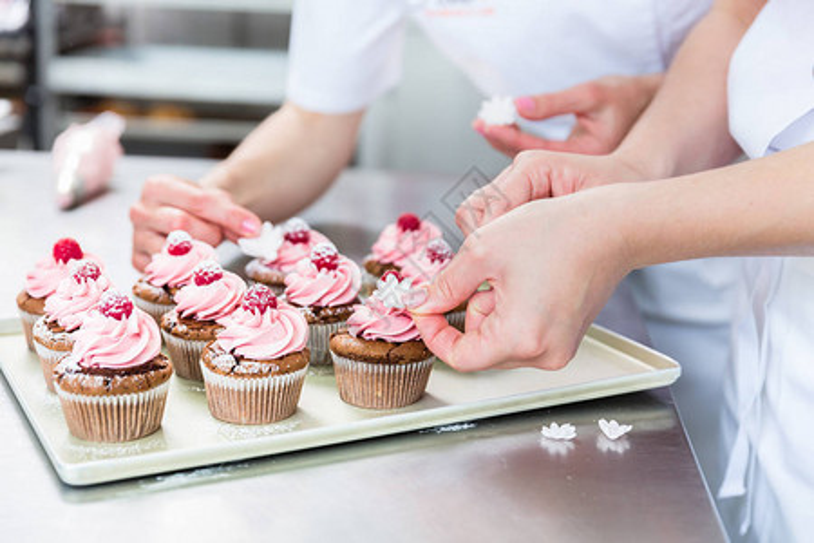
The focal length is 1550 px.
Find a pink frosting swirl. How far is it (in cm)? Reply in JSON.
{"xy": [265, 333], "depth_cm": 95.1}
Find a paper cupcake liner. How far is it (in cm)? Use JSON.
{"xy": [114, 415], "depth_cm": 87.0}
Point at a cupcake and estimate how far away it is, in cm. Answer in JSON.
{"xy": [114, 375], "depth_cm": 90.3}
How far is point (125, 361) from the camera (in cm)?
90.3
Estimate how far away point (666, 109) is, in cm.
107.2
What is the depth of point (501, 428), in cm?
91.2
